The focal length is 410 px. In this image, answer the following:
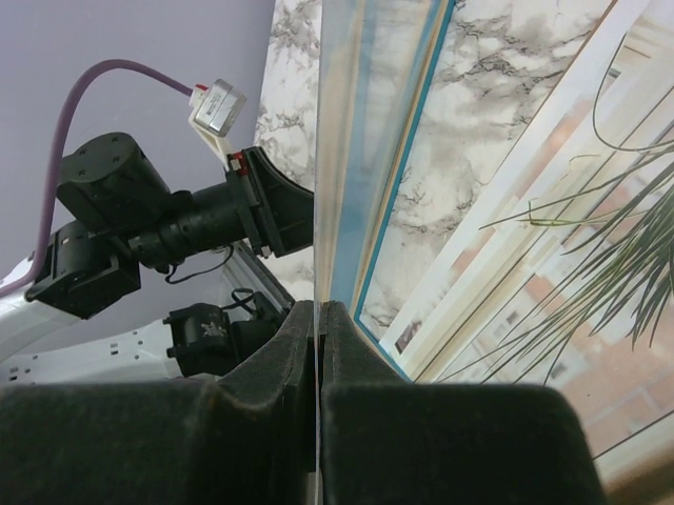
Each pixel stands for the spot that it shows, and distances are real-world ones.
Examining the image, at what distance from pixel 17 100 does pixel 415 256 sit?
2.013 ft

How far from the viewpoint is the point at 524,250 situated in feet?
0.879

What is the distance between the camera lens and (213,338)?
51.0 centimetres

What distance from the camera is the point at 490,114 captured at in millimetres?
298

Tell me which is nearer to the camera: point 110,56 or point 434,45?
point 434,45

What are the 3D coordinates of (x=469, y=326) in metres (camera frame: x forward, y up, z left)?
(0.305, -0.053, -0.095)

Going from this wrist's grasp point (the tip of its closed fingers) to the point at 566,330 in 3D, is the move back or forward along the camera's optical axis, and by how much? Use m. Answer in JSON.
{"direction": "forward", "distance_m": 0.095}

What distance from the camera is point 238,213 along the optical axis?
14.28 inches

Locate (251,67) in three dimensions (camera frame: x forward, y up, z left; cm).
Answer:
(71.6, 32.6, 15.5)

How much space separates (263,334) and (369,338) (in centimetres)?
20.8

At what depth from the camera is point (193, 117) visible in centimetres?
34.2

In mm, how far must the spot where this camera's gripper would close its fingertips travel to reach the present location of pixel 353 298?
288

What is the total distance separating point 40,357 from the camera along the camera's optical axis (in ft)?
1.528

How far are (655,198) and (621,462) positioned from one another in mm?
140

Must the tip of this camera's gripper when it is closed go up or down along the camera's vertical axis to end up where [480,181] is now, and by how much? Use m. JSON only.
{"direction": "up", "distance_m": 0.074}

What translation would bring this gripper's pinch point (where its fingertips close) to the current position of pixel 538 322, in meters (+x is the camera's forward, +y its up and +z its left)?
(0.110, -0.023, -0.131)

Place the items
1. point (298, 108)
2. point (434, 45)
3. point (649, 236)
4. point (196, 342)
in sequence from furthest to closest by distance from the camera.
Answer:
point (298, 108) → point (196, 342) → point (434, 45) → point (649, 236)

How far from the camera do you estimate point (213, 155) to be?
74.0cm

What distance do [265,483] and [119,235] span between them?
0.351m

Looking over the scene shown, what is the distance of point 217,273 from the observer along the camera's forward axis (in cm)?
83.7

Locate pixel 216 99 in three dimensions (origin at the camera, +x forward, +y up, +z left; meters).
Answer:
(0.341, 0.129, 0.102)

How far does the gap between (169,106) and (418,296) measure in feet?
1.820

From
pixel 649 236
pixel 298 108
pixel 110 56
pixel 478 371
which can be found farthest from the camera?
pixel 110 56

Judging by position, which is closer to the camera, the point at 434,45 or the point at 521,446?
the point at 521,446

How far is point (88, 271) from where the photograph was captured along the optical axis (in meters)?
0.349

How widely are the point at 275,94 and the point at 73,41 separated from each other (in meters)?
0.296

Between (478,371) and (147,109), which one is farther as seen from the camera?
(147,109)
